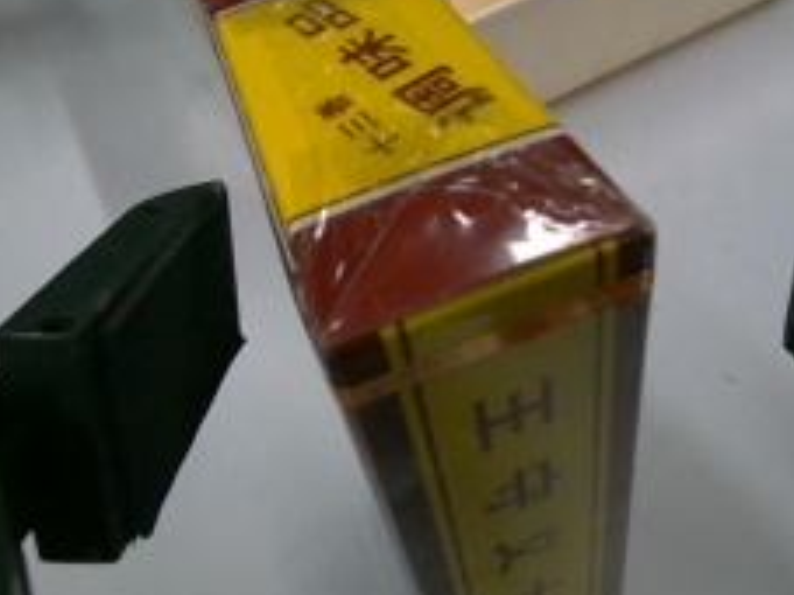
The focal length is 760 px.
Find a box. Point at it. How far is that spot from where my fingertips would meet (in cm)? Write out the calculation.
Where the fingertips would meet: at (506, 243), depth ≈ 11.2 cm
Box: at (442, 180), depth ≈ 5.5 cm
Ahead = object depth - fingertip depth = 5.5 - 11.2 = -5.7 cm
Right of the fingertips ≈ -0.9 cm
Down from the fingertips ≈ -0.8 cm
Distance = √(ahead² + right² + down²) = √((-5.7)² + (-0.9)² + (-0.8)²) = 5.8 cm
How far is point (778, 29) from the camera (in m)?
0.275
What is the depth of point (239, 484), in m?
0.177
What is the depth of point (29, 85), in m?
0.331
